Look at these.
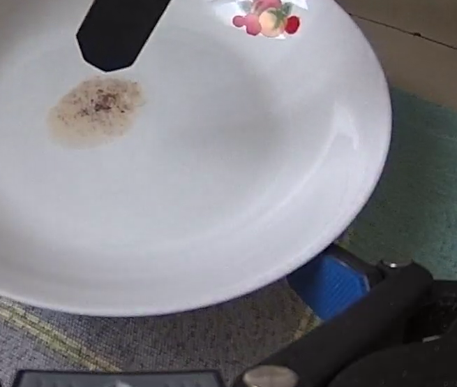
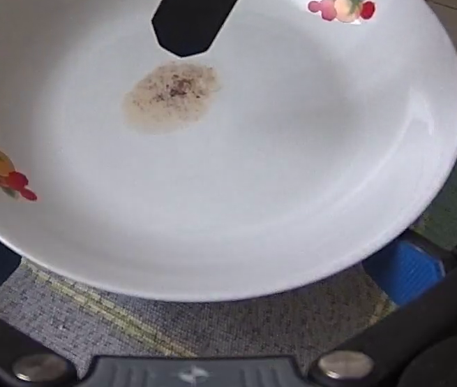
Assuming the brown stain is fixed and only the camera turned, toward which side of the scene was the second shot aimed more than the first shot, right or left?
Left.
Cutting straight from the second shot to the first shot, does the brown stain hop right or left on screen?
Left.
